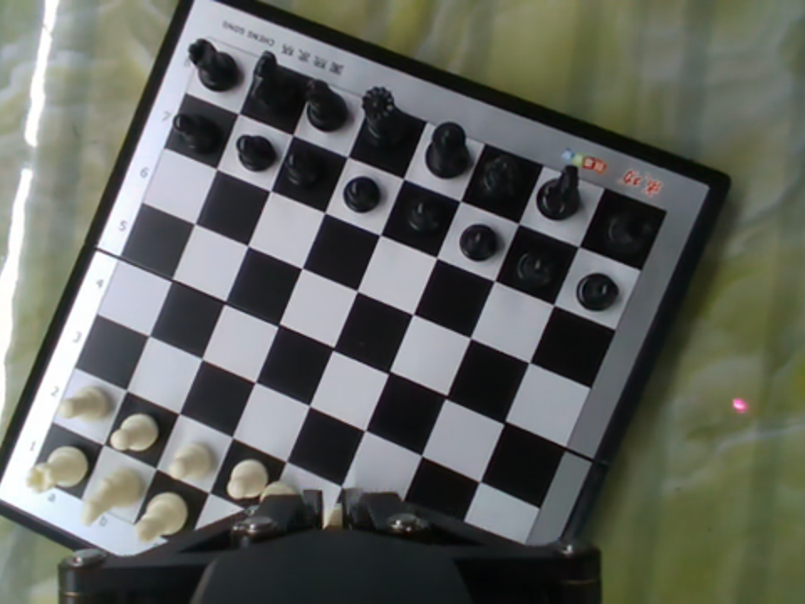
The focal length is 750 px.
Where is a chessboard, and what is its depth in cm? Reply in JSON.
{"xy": [391, 254], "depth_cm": 27.5}
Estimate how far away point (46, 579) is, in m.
0.305
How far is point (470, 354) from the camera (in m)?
0.271
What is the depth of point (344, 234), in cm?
27.7
